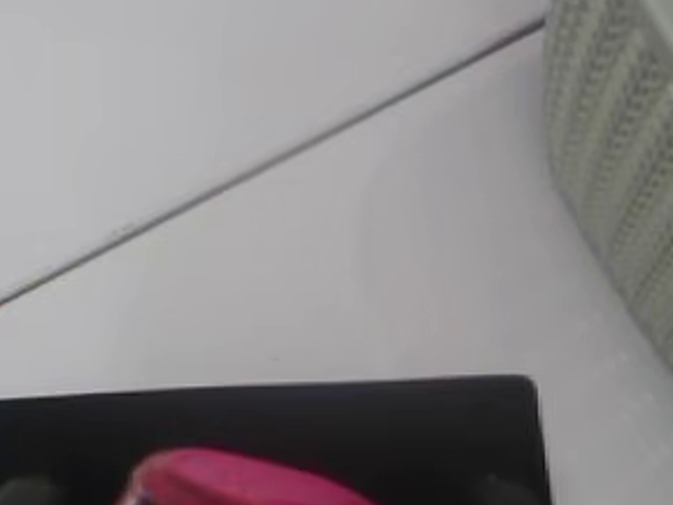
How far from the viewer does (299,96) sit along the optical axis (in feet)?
0.91

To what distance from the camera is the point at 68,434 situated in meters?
0.14

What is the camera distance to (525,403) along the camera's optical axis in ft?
0.48

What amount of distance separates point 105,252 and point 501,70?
0.347 ft

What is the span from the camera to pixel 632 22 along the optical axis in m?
0.19

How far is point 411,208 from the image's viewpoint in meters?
0.27

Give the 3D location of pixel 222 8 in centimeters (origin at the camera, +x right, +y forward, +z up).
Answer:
(-2.8, 28.4, 6.1)

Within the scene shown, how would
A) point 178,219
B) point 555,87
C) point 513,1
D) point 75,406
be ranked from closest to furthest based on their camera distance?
point 75,406
point 555,87
point 178,219
point 513,1

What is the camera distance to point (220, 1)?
28.5cm

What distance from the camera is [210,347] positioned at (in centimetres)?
25.2

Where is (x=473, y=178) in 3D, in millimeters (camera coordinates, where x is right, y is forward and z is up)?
(32, 273, 18)

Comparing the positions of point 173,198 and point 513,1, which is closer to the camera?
point 173,198

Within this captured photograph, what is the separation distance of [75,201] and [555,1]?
4.50 inches

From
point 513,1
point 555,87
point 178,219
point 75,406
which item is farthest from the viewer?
point 513,1

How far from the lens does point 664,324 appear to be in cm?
23.7

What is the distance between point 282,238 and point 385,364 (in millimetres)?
37

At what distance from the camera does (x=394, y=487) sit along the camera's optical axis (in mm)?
141

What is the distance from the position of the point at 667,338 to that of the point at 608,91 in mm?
58

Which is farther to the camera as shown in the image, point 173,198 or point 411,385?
point 173,198

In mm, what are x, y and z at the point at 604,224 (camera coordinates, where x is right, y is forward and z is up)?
(55, 245, 6)

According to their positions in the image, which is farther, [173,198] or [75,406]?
[173,198]

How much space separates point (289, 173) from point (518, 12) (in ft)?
0.24

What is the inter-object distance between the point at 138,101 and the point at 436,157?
0.238 feet
